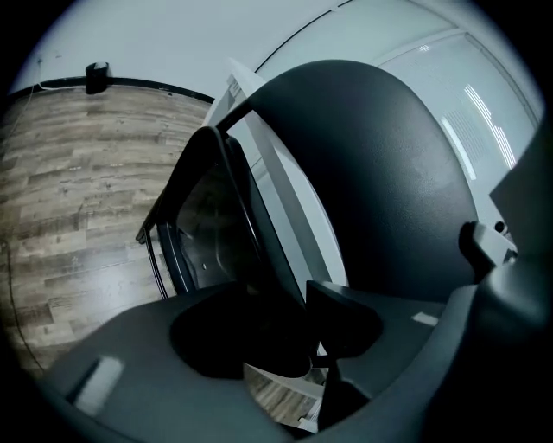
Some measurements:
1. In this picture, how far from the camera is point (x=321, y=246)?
That's 0.180 m.
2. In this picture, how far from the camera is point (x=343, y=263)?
That's 0.167 m.
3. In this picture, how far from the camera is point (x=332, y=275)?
That's 0.174 m.
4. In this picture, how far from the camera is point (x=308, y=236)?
That's 0.198 m.
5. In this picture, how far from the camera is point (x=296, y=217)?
That's 0.213 m.
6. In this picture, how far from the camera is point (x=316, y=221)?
That's 0.181 m.
